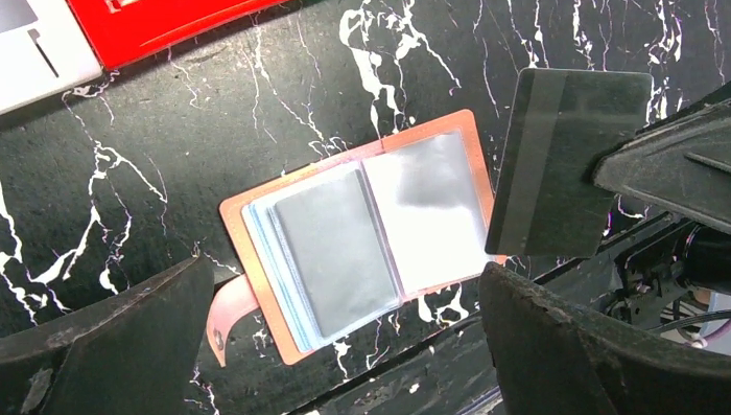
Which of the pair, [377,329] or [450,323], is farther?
[450,323]

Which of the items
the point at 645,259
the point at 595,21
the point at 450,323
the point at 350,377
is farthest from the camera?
the point at 645,259

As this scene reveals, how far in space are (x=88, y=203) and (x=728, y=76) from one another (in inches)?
21.72

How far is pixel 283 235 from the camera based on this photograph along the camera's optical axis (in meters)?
0.240

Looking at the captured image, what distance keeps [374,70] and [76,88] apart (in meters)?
0.155

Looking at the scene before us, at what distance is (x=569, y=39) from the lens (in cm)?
34.1

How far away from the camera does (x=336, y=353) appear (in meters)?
0.278

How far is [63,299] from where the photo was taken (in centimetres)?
20.6

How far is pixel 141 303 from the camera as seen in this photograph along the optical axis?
101 millimetres

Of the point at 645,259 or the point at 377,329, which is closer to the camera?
the point at 377,329

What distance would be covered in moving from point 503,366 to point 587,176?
0.359 ft

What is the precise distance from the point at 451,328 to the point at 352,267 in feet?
0.361

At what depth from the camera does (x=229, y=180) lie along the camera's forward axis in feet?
0.775

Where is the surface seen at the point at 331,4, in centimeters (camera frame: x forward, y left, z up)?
(25.3, 1.9, 11.3)

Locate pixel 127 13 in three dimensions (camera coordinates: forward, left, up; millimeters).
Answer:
(167, 90, 73)

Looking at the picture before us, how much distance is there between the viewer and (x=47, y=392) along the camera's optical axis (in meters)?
0.067

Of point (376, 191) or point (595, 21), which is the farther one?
point (595, 21)

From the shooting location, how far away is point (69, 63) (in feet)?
0.552

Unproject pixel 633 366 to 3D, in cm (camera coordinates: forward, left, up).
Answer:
(7.1, -4.2, -2.5)

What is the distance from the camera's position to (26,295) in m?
0.199

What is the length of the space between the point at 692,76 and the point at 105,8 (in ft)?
1.548

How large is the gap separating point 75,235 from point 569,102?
0.226 m

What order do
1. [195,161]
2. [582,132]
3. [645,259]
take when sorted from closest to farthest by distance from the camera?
[582,132]
[195,161]
[645,259]
